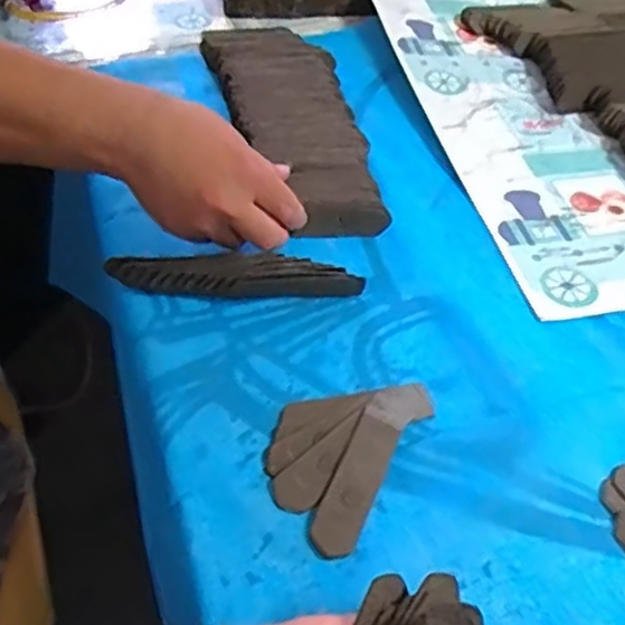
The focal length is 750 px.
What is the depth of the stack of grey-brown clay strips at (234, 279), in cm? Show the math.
Edge pixels: (109, 276), (361, 276)
True span ≈ 18.1 cm
Apparent span = 361 - 109 = 252 px
Depth = focal length × true span / apparent span = 750 × 18.1 / 252 = 53.9 cm
